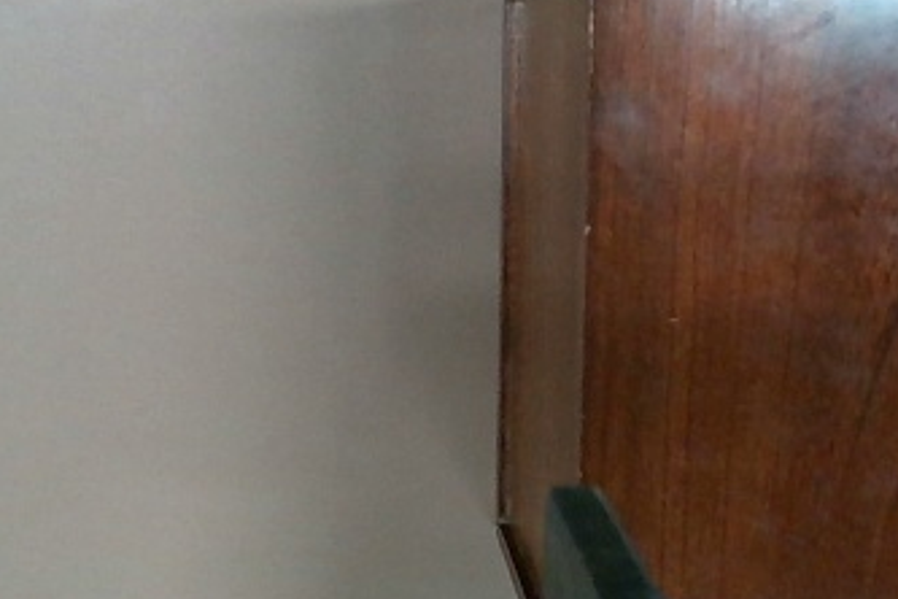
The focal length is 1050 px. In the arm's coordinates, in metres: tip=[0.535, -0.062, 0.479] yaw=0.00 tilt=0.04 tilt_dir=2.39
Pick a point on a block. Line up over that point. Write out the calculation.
Block: at (829, 201)
Going straight down, the gripper lands at: (311, 200)
Error right in the picture ≈ 0.218 m
Error up in the picture ≈ 0.021 m
Picture right, in the arm's axes = (cos(yaw), sin(yaw)) = (cos(0.00), sin(0.00)) = (1.000, 0.000)
Picture up, in the arm's axes = (-sin(yaw), cos(yaw)) = (0.000, 1.000)
Move = error right * picture right + error up * picture up = 0.218 * (1.000, 0.000) + 0.021 * (0.000, 1.000) = (0.218, 0.021) m
Target = tip + move = (0.535, -0.062) + (0.218, 0.021) = (0.753, -0.041) m
Distance to move = sqrt(0.218^2 + 0.021^2) = 0.219 m
Lined up before the move (within 0.02 m)? 0.219 >= 0.02, so no
